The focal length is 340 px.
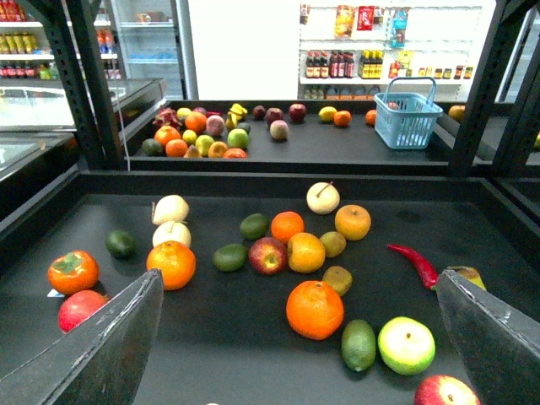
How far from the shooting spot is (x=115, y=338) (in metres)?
0.074

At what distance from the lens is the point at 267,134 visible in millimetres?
1442

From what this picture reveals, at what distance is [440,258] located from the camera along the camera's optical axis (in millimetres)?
757

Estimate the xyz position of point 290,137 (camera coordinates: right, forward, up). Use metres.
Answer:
(0.088, 1.403, 0.287)

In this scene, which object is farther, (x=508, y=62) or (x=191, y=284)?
(x=508, y=62)

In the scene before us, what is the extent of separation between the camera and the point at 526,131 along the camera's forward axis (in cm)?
91.5

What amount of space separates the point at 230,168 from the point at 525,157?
0.871 m

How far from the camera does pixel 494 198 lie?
872 millimetres

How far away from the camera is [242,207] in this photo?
93.4 centimetres

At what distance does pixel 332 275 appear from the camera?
652 millimetres

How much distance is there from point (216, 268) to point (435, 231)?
0.553m

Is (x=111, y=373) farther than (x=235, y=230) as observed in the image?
No

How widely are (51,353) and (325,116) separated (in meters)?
1.619

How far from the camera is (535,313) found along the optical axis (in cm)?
62.5

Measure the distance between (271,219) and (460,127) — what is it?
0.607 meters

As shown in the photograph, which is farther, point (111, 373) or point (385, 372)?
point (385, 372)

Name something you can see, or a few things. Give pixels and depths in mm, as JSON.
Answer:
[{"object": "red chilli", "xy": [415, 262], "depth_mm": 716}, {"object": "large orange", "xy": [314, 309], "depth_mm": 545}, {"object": "blue basket", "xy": [407, 119], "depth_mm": 1256}]

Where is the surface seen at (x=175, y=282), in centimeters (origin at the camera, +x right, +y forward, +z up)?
(-18.0, 64.5, -14.5)
